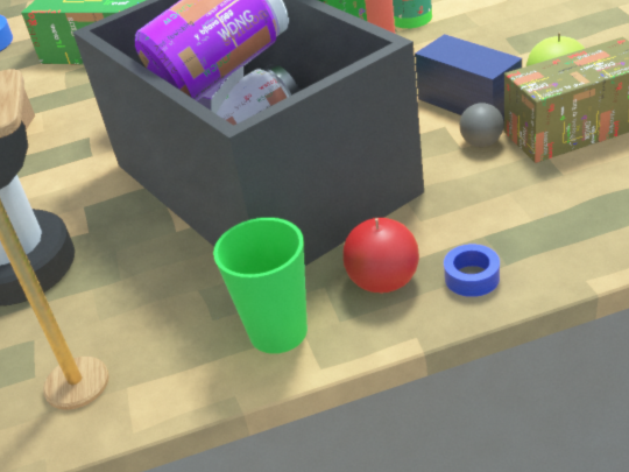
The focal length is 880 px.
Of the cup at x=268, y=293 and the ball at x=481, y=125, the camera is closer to the cup.
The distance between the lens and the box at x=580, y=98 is 88.0 centimetres.
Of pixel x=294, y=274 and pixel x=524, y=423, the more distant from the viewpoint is pixel x=524, y=423.
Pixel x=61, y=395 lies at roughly 74.2 centimetres from the camera.
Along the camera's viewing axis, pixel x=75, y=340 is 80.3 centimetres out.
